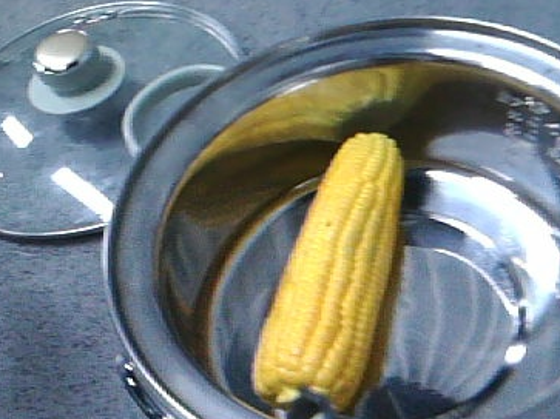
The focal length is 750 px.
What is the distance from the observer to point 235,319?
404 mm

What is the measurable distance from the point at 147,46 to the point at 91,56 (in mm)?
99

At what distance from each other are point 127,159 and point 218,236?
0.173m

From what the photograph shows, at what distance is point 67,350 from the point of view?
45.9 cm

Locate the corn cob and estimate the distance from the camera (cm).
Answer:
[332,268], 34.7 cm

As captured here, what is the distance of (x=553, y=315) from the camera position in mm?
366

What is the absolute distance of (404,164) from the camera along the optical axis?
1.382 ft

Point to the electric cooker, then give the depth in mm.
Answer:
(409, 274), 418 mm

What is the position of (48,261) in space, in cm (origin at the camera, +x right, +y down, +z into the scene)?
(-15.0, 3.4, 50.6)

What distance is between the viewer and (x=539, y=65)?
35.8 centimetres

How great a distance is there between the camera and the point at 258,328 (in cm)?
40.3

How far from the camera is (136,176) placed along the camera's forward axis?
0.358m

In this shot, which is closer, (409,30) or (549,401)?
(549,401)

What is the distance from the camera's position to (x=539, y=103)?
361 mm

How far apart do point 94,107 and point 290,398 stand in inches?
12.04

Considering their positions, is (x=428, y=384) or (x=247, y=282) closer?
(x=428, y=384)

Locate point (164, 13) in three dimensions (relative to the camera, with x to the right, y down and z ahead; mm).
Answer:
(-97, -165, 657)

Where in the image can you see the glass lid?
(70, 114)

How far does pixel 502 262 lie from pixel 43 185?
327 millimetres

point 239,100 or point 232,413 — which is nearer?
point 232,413
